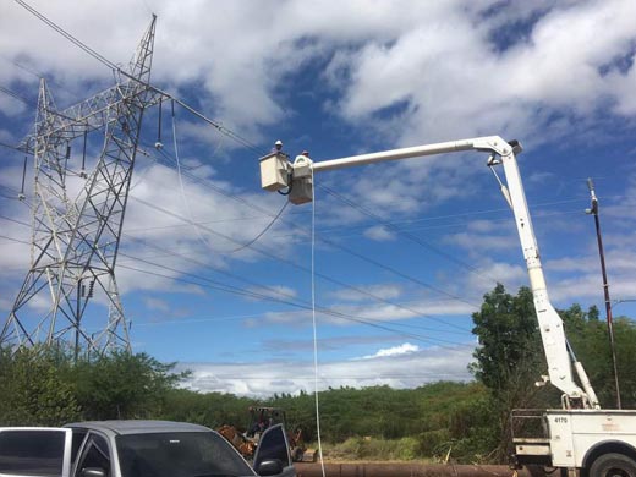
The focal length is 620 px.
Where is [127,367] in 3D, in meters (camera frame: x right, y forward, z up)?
(-7.50, 24.36, -5.08)

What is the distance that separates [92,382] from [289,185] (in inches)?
568

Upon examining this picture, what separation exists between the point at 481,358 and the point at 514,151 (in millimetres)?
18748

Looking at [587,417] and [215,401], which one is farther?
[215,401]

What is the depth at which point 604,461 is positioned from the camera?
1314 centimetres

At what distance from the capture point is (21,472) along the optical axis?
23.9ft

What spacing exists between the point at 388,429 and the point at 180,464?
3368cm

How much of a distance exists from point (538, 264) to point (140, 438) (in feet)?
33.6

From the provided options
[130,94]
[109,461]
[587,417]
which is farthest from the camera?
[130,94]

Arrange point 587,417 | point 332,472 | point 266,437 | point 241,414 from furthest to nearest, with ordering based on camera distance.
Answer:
point 241,414
point 332,472
point 587,417
point 266,437

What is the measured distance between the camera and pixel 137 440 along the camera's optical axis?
6919 millimetres

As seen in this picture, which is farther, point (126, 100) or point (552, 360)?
point (126, 100)

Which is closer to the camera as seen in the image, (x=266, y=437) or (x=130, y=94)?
(x=266, y=437)

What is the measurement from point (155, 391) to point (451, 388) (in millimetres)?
33666

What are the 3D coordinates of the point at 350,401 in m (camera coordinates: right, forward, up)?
(2.33, 44.95, -11.76)

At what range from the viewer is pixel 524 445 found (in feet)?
45.9

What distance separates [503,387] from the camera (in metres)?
27.5

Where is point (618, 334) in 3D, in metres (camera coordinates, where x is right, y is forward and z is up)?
(13.12, 27.57, -4.19)

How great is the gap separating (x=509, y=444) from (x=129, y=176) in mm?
19862

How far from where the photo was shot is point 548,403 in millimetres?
20450

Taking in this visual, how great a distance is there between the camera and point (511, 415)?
49.4 feet

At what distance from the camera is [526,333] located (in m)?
31.0

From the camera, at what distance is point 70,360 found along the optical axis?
25.3 m
